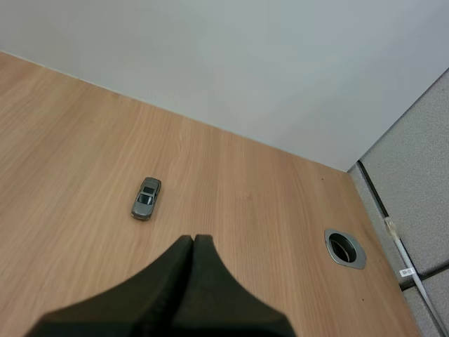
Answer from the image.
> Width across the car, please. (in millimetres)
26mm.
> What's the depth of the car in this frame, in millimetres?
356mm.
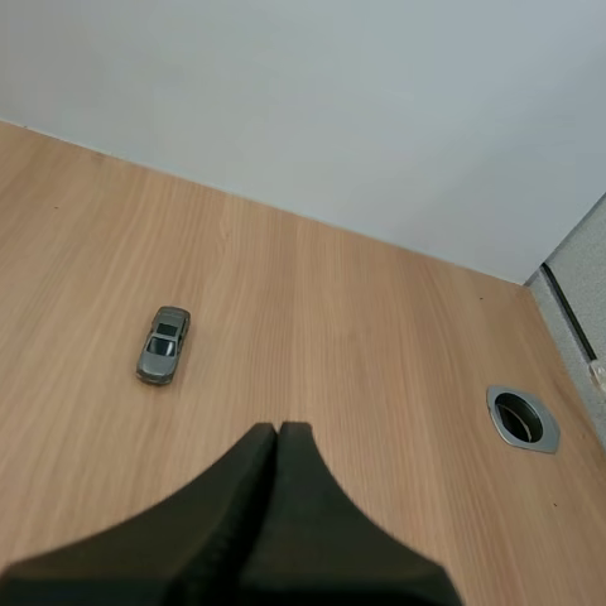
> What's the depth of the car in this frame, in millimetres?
347mm.
